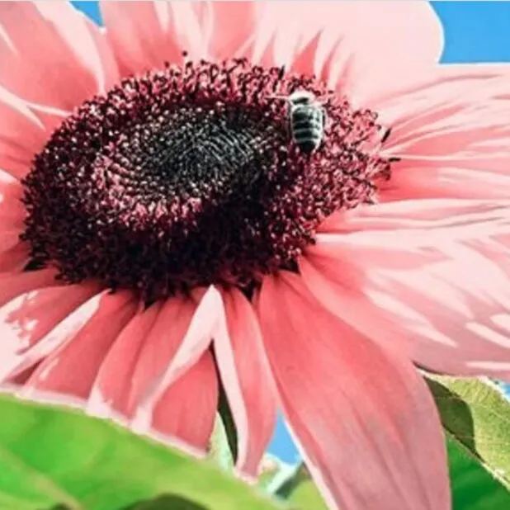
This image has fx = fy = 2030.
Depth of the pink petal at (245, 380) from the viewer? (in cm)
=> 38.4 cm.
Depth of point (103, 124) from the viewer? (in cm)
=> 49.7 cm.
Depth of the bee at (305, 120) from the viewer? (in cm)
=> 44.3 cm.
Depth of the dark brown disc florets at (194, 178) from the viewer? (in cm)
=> 46.4 cm.
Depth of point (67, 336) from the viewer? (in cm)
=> 41.2 cm.
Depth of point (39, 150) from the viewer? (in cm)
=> 49.9 cm.
